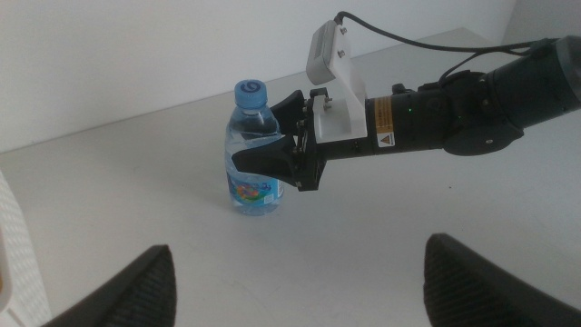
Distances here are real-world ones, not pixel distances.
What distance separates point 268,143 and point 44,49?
1.060 ft

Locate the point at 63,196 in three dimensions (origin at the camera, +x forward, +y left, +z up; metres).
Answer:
(0.510, 0.286, -0.039)

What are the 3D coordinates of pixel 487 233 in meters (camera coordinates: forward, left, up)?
(0.468, -0.219, -0.078)

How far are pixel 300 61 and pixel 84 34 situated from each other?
1.085ft

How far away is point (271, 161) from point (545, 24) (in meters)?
0.807

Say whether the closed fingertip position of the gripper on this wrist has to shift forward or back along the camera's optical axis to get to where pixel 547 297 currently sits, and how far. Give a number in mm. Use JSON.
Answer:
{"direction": "back", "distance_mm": 38}

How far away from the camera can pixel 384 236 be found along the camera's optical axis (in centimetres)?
46.5

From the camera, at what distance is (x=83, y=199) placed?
506 mm

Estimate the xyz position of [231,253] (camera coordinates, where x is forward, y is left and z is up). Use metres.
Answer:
(0.447, 0.069, -0.096)

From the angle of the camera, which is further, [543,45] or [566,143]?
[566,143]

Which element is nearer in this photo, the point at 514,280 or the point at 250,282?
the point at 514,280

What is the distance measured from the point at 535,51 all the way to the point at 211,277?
0.353 m

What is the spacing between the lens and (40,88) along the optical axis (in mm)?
537

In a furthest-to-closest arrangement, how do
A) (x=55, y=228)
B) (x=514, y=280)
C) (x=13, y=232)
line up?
(x=55, y=228) → (x=13, y=232) → (x=514, y=280)

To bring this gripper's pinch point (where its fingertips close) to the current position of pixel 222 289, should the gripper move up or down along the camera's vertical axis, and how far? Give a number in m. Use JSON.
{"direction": "down", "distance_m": 0.097}

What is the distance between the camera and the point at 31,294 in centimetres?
36.8

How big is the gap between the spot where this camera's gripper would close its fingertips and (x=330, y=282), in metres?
0.319

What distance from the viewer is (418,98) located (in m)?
0.345

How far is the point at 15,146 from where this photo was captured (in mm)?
573

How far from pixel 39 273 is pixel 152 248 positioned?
0.399 metres

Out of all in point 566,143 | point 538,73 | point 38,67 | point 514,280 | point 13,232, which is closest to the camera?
point 514,280

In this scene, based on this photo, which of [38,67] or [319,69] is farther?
[38,67]

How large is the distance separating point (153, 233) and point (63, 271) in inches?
3.77

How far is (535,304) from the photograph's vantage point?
0.078 meters

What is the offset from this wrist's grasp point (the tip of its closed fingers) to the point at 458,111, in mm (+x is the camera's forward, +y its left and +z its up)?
(211, -127, 72)

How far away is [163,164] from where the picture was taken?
1.806ft

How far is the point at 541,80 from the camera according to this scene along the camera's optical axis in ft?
0.977
